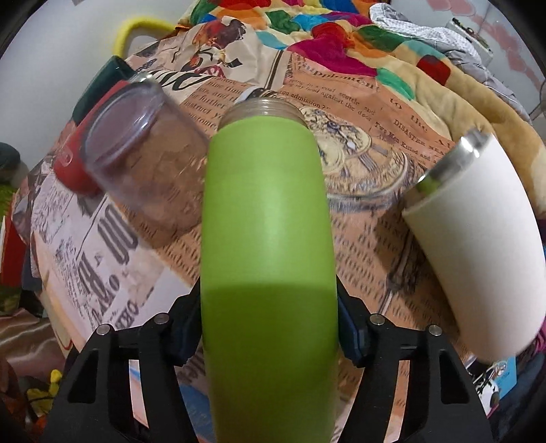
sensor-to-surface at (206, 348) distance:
3 inches
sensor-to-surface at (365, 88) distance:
9 inches
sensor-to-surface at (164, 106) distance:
3 inches
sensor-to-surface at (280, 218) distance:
3 inches
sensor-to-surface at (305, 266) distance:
3 inches
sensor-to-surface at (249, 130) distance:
4 inches
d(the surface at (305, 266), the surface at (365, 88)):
12 inches
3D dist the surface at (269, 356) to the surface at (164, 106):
4 inches
